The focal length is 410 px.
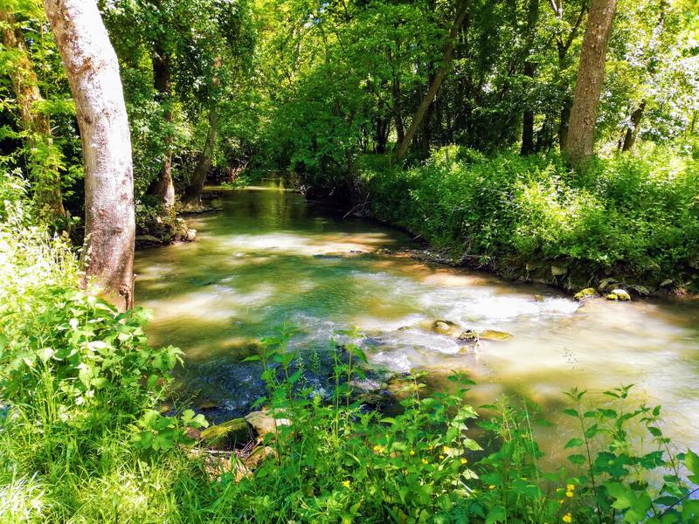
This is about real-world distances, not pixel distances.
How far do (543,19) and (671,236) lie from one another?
15.0 meters

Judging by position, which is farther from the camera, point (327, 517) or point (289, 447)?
point (289, 447)

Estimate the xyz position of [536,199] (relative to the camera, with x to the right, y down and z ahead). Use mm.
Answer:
(4260, -1420, 9367)

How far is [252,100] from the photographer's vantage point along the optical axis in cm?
1733

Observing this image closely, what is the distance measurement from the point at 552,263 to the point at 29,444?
9.41 m

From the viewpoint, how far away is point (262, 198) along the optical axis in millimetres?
27141

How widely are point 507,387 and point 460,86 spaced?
21.9m

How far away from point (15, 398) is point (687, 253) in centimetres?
1013

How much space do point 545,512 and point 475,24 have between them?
22.7m

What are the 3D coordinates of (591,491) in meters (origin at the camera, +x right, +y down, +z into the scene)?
(1.31, 1.24, 2.23)

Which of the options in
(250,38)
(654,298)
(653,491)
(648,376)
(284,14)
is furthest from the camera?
(284,14)

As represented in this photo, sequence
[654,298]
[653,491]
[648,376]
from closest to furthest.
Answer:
[653,491], [648,376], [654,298]

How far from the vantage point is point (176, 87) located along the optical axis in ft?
44.0

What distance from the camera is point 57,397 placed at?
9.05 ft

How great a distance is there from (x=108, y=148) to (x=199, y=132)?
1527cm

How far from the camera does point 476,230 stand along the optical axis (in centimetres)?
1089

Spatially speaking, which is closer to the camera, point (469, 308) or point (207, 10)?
point (469, 308)

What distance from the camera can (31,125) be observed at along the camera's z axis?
286 inches

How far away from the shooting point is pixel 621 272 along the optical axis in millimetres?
8492

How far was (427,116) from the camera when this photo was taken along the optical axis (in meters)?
22.6

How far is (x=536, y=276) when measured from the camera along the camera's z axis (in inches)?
372

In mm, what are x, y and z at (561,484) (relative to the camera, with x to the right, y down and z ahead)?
(1677, 1760, 3262)

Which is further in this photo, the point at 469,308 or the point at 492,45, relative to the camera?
the point at 492,45
